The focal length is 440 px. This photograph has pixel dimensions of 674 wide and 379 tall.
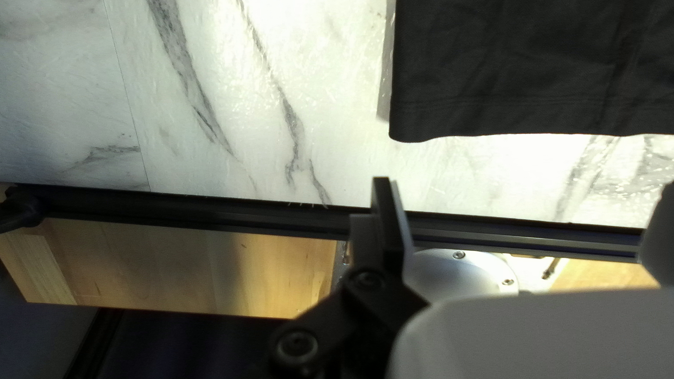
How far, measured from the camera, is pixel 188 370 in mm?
618

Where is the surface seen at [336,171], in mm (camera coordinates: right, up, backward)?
(0, 12, -307)

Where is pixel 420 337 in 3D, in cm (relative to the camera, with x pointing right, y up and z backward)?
(1.4, -2.5, -7.7)

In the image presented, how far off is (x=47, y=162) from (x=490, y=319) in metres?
0.320

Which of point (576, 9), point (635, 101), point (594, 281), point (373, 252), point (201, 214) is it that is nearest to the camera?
point (373, 252)

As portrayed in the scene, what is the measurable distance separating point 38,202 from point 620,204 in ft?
1.338

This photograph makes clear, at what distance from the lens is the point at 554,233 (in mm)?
334

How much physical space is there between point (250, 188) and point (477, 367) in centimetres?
26.2

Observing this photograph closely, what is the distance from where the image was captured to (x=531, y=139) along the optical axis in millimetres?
288

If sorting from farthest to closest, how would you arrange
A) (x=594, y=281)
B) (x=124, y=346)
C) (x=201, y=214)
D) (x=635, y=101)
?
1. (x=124, y=346)
2. (x=594, y=281)
3. (x=201, y=214)
4. (x=635, y=101)

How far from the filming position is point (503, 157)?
0.297 metres

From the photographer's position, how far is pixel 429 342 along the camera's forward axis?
7.6cm

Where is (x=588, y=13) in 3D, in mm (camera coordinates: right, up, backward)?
(127, 89, -231)

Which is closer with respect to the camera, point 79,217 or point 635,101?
point 635,101

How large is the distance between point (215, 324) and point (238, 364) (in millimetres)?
76

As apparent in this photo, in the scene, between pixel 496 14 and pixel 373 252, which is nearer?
pixel 373 252

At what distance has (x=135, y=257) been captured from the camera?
0.380 metres

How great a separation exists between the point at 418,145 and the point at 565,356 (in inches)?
9.02

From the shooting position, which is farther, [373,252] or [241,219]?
[241,219]

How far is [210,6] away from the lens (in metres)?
0.237

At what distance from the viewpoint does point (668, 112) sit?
0.266 metres

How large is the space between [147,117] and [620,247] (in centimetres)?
34.3

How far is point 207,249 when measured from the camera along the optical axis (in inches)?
14.70
